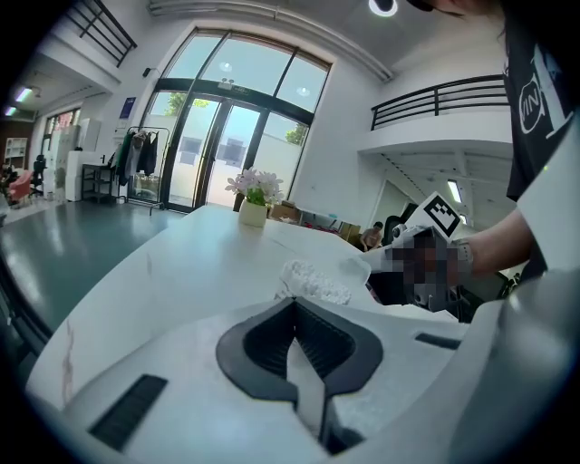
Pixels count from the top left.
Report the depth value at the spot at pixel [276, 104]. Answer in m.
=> Roughly 2.180 m from the viewpoint.
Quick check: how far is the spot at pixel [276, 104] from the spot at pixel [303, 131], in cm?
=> That's roughly 78.8 cm.
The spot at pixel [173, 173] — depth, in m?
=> Around 2.085 m.
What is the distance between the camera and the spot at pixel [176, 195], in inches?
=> 87.7 in from the camera.
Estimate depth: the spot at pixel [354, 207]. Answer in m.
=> Its depth is about 3.175 m.
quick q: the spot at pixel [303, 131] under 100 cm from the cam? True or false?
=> False.
